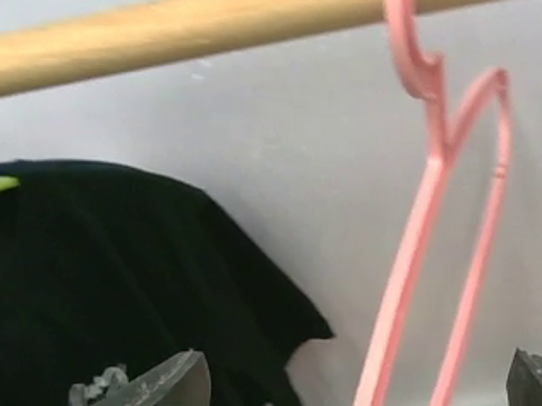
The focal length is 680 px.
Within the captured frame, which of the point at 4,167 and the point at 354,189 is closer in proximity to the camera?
the point at 4,167

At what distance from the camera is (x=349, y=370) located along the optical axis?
0.754 m

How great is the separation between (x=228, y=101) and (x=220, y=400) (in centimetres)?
24.7

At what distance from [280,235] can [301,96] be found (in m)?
0.145

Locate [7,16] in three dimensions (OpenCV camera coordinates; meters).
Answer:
(-0.200, -0.142, 0.570)

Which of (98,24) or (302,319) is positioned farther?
(302,319)

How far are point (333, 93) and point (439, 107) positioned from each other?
0.270m

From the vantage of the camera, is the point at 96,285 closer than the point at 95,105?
Yes

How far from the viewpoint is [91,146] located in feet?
2.061

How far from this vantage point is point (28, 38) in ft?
1.095

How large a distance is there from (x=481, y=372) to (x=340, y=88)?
1.246 ft

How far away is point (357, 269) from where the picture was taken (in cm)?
67.2

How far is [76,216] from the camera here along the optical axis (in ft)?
1.536

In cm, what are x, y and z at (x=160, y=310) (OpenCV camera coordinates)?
(-8.1, 8.1, 51.0)

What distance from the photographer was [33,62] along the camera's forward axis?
1.094 ft

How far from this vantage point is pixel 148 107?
0.601 m

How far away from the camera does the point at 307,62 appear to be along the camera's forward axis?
1.840 ft
